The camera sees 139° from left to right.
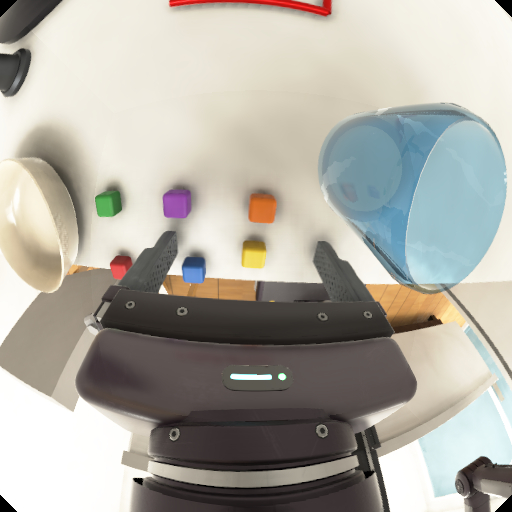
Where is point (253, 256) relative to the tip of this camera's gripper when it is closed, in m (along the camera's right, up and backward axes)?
(0.005, -0.008, 0.009)

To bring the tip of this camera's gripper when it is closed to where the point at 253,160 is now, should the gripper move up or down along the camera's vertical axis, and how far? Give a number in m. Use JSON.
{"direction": "up", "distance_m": 0.058}

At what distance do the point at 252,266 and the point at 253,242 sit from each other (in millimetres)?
18

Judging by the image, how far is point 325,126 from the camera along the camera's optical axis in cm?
12.2

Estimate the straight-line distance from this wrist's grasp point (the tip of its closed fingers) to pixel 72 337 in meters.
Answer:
0.419

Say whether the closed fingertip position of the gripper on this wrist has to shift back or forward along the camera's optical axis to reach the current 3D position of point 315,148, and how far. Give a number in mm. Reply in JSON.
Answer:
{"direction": "back", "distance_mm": 33}

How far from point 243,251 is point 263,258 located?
0.62 inches

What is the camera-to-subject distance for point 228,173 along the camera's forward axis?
0.452ft

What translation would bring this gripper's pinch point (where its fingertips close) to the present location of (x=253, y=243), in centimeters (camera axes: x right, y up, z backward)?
(0.5, 0.2, 0.5)

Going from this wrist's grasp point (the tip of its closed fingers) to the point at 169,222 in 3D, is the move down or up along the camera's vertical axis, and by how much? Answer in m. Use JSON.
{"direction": "up", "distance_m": 0.019}

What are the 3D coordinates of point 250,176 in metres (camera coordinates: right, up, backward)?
(-0.004, 0.055, -0.140)

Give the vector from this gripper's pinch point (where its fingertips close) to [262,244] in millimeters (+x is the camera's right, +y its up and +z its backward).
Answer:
(12, 1, 4)

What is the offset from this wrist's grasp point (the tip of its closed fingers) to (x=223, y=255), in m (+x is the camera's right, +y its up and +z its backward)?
(-0.020, -0.007, -0.008)

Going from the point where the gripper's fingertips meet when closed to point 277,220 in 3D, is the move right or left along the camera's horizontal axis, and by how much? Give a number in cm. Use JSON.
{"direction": "right", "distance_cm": 2.3}

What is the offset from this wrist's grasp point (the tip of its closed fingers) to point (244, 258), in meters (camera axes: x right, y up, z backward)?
(-0.002, -0.009, 0.008)

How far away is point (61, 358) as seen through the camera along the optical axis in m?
0.240

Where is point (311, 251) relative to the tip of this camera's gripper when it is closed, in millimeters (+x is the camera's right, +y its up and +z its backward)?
(54, -4, -10)

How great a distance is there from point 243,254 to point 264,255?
1.5 cm

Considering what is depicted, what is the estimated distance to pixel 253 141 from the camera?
0.127m

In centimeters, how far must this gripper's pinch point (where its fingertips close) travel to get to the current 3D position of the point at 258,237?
1.1
